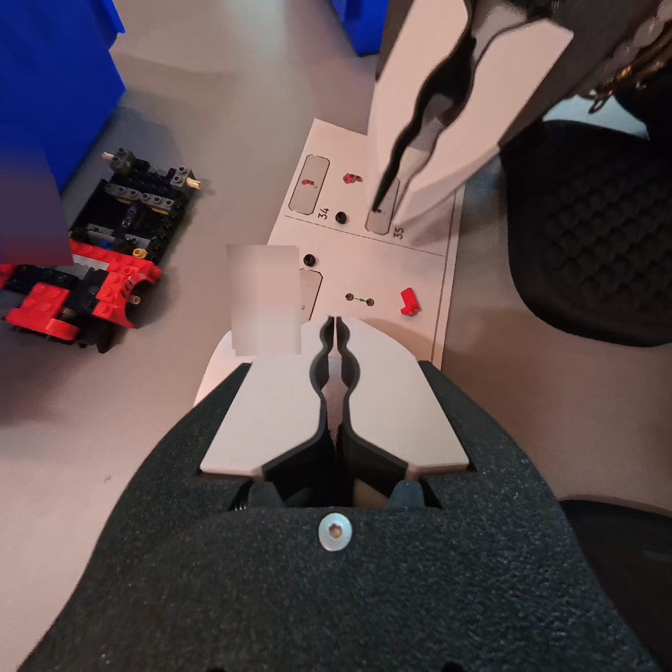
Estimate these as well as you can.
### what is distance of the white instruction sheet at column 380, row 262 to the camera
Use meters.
0.192 m

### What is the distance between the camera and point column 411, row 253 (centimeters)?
19.6 cm

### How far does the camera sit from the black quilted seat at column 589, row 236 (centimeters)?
18.9 cm

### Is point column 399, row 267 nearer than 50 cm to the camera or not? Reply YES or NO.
YES

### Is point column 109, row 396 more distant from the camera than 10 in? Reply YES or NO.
NO

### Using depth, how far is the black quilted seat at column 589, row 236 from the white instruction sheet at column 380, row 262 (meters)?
0.140 m

